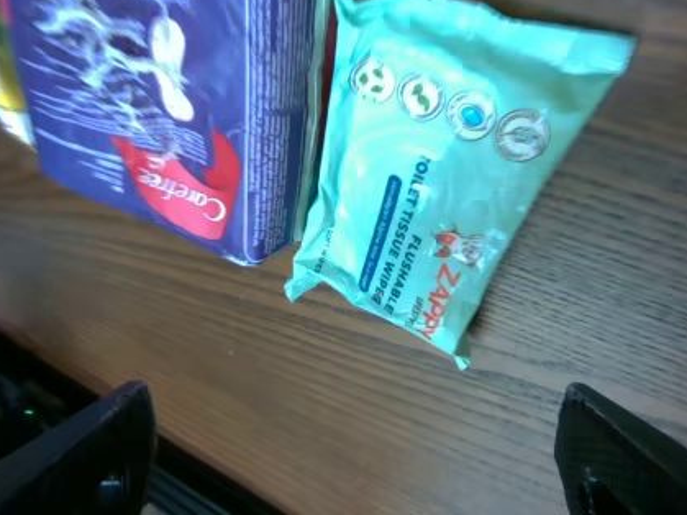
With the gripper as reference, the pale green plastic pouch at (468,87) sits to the right.
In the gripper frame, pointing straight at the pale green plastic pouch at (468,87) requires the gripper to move up.
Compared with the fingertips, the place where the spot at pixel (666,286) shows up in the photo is higher.
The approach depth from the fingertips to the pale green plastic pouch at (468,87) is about 8 centimetres.
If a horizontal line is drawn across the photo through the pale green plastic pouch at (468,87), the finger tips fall below it.
